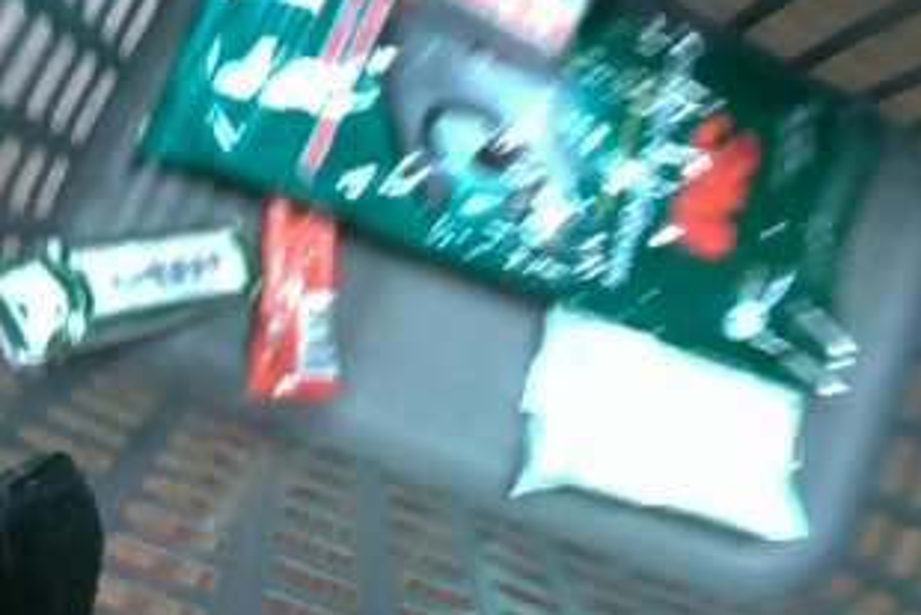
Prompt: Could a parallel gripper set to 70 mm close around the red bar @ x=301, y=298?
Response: yes

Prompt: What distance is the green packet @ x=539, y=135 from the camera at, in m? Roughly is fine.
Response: 0.40

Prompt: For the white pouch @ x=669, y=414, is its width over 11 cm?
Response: no

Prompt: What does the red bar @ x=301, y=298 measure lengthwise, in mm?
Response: 74

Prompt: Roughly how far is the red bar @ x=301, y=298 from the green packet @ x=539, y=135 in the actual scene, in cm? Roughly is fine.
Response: 11

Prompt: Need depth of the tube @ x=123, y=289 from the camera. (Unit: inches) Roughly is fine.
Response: 12

